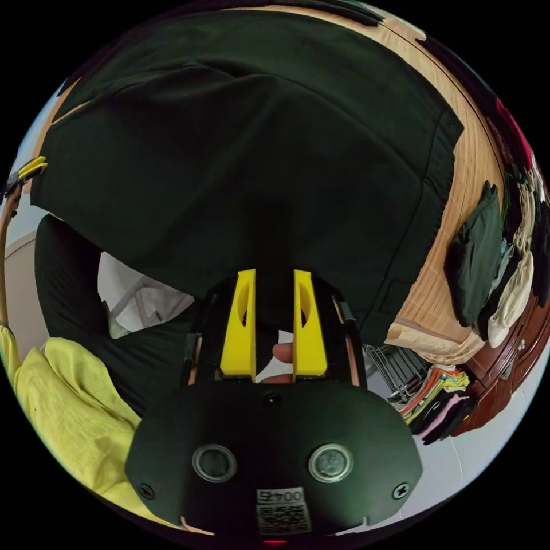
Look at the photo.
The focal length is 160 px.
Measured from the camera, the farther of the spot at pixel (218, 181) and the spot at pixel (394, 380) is the spot at pixel (394, 380).
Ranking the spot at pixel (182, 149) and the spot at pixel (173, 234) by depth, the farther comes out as the spot at pixel (173, 234).
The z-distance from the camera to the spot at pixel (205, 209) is 5.9 in.
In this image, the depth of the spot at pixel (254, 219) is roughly 6.3 in.
